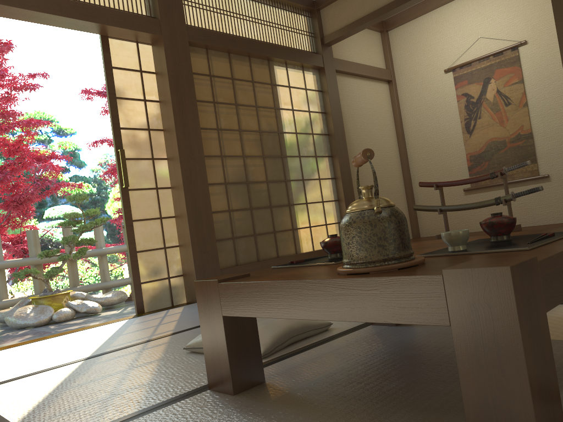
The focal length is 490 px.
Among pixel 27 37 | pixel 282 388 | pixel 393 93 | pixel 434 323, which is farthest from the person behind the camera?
pixel 27 37

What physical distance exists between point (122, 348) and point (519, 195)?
3865mm

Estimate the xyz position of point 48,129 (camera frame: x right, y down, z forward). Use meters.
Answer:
(-4.55, -1.59, 9.50)

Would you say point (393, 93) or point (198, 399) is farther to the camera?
point (393, 93)

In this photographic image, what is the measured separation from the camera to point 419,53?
20.3ft

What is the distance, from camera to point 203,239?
407 centimetres

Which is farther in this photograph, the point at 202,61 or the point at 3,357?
the point at 202,61

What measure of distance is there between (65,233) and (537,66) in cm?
575

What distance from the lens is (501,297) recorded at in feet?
2.82

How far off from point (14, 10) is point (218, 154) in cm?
187

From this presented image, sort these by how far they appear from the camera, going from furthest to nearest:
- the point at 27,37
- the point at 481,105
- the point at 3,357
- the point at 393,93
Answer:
the point at 27,37, the point at 393,93, the point at 481,105, the point at 3,357

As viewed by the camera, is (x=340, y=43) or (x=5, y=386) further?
(x=340, y=43)

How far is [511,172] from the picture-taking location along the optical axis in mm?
5464

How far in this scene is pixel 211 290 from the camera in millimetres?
1501

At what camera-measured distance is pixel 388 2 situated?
4.90 metres

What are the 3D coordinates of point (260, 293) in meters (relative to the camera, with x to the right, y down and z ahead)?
(-0.06, 0.22, 1.33)

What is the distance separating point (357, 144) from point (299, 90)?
103 centimetres

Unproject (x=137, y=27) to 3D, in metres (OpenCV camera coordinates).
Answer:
(-1.16, -1.47, 3.91)

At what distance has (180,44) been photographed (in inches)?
164

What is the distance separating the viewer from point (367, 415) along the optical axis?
117 cm

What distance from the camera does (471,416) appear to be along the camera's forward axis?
918 mm

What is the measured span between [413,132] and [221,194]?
310 cm

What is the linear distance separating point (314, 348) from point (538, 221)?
436 cm
